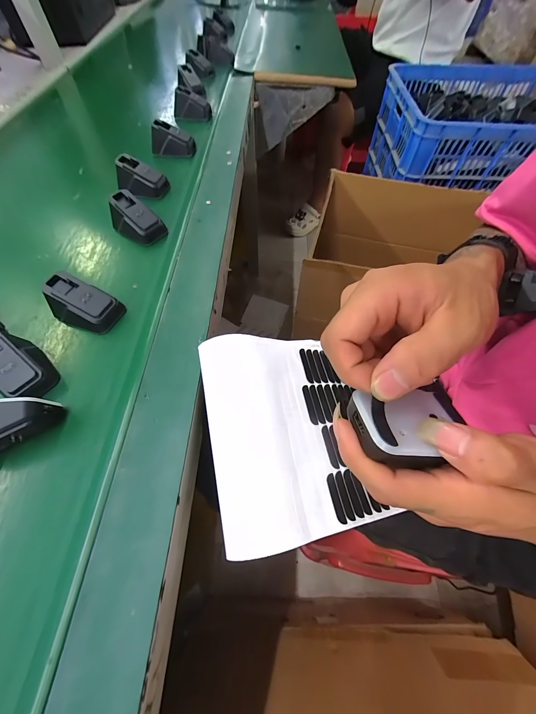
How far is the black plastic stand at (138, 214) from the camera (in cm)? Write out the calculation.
Endpoints: (109, 199), (158, 241)
Physical size ≈ 8.3 cm
Apparent size = √((158 - 109)² + (241 - 199)²) = 65 px
Focal length ≈ 280 px
Depth = focal length · physical size / apparent size = 280 · 8.3 / 65 = 35.8 cm
